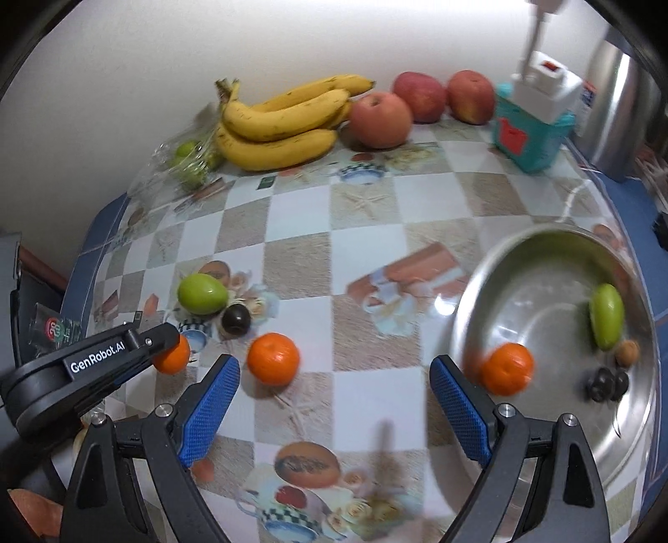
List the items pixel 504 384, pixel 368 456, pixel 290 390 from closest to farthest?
pixel 504 384, pixel 368 456, pixel 290 390

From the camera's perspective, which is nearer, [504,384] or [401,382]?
[504,384]

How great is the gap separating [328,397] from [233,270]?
15.4 centimetres

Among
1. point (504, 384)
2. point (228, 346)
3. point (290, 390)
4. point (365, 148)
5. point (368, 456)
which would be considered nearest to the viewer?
point (504, 384)

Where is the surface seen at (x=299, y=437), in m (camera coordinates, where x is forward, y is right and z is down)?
(0.169, -0.025, 0.114)

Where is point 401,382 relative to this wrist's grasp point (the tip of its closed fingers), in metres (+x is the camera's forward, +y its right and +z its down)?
(0.040, 0.048, 0.031)

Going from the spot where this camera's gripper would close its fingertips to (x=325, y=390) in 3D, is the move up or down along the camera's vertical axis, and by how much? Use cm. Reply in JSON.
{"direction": "down", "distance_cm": 4.1}

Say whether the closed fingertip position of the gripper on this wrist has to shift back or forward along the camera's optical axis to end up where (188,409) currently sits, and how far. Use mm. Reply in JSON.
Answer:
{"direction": "back", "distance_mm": 60}

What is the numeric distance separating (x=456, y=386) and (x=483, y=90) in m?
0.342

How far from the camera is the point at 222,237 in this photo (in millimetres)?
265

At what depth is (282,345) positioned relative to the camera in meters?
0.173

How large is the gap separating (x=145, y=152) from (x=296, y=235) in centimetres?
44.2

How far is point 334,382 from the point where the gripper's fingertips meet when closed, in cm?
6.2

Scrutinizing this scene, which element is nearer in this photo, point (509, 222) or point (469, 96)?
point (509, 222)

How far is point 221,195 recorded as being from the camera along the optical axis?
0.298 meters

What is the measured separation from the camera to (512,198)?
20.1 cm

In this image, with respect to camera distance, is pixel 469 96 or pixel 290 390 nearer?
pixel 290 390

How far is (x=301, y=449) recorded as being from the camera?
16.5 cm

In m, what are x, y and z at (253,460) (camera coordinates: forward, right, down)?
(0.167, -0.064, 0.141)

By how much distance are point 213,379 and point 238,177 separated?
0.300 metres

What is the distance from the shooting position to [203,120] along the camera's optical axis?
33.8cm

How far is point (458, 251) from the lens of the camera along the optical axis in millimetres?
195

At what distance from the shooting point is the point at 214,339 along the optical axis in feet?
0.723

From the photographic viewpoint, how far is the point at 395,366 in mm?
175

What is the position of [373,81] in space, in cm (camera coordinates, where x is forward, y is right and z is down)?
(24.7, 5.2, -26.3)

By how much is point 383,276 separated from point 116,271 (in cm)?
41.0

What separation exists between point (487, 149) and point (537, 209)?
3.91 inches
